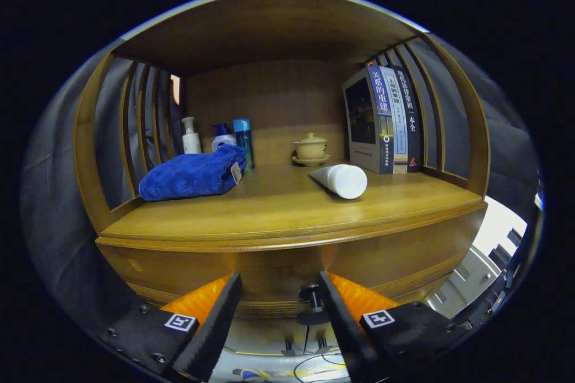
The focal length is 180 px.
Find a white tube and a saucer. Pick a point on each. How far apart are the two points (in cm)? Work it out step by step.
White tube: pixel (342, 178), depth ~ 17.2 cm
Saucer: pixel (310, 163), depth ~ 38.4 cm
Difference in the image plane ~ 7.5 cm
Depth difference = 38.4 - 17.2 = 21.2 cm
Total distance = sqrt(difference in the image plane**2 + depth difference**2) = sqrt(7.5**2 + 21.2**2) = 22.5 cm
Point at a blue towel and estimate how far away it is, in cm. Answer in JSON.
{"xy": [193, 175], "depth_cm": 22.6}
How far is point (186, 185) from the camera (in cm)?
22.8
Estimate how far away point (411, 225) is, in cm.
12.3
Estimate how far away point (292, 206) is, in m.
0.184
